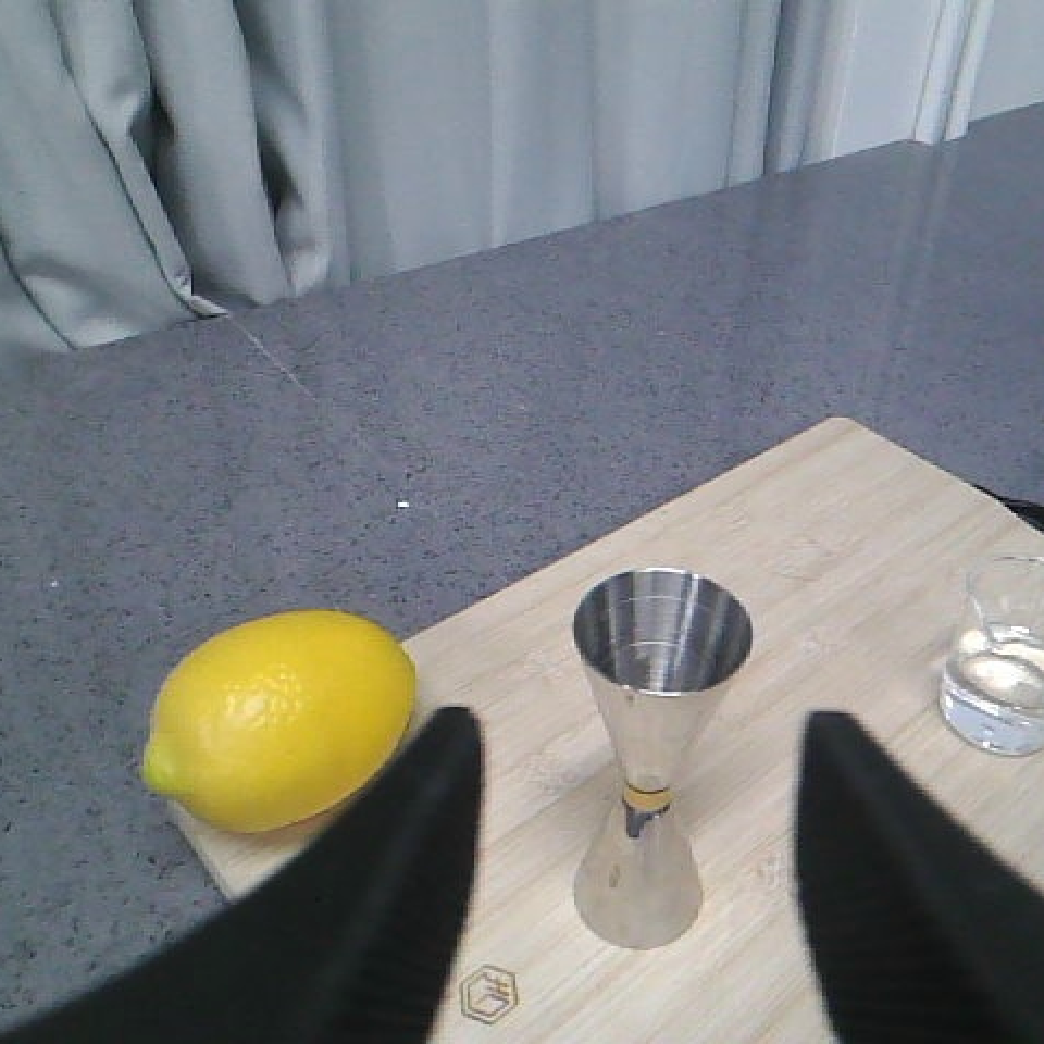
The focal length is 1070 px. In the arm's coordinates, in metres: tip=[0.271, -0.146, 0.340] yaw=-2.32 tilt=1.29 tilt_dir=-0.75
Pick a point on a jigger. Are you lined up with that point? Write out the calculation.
Jigger: at (662, 640)
Spot straight below the gripper: below the image
Gap right in the image ≈ 0.010 m
Gap up in the image ≈ 0.136 m
Image right, in the arm's axes = (cos(yaw), sin(yaw)) = (cos(-2.32), sin(-2.32)) = (-0.681, -0.732)
Image up, in the arm's axes = (-sin(yaw), cos(yaw)) = (0.732, -0.681)
Move = gap right * image right + gap up * image up = 0.010 * (-0.681, -0.732) + 0.136 * (0.732, -0.681) = (0.093, -0.100) m
New position = tip + move = (0.271, -0.146) + (0.093, -0.100) = (0.364, -0.246) m
Length of the move = sqrt(0.093^2 + (-0.100)^2) = 0.137 m
Lined up (within 0.02 m)? 0.137 >= 0.02, so no
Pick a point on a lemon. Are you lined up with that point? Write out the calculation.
Lemon: at (290, 705)
Spot straight below the gripper: below the image
Gap right in the image ≈ -0.100 m
Gap up in the image ≈ 0.146 m
Image right, in the arm's axes = (cos(yaw), sin(yaw)) = (cos(-2.32), sin(-2.32)) = (-0.681, -0.732)
Image up, in the arm's axes = (-sin(yaw), cos(yaw)) = (0.732, -0.681)
Move = gap right * image right + gap up * image up = -0.100 * (-0.681, -0.732) + 0.146 * (0.732, -0.681) = (0.175, -0.026) m
New position = tip + move = (0.271, -0.146) + (0.175, -0.026) = (0.446, -0.172) m
Length of the move = sqrt(0.175^2 + (-0.026)^2) = 0.177 m
Lined up (within 0.02 m)? 0.177 >= 0.02, so no
